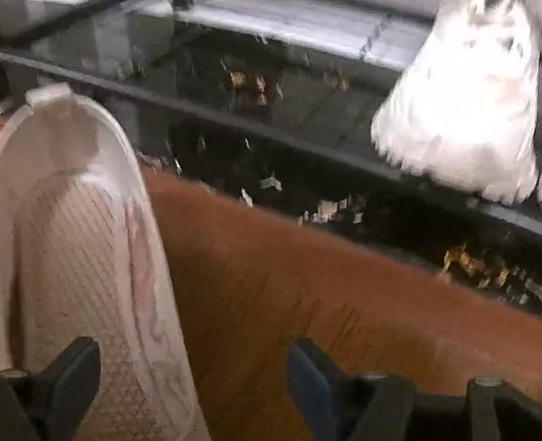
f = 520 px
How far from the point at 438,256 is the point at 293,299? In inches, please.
4.0 inches
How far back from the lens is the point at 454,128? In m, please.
0.255 metres
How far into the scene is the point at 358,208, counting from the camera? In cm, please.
34.8 centimetres
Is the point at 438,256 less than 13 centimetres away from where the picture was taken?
nope
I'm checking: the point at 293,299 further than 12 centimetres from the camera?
yep
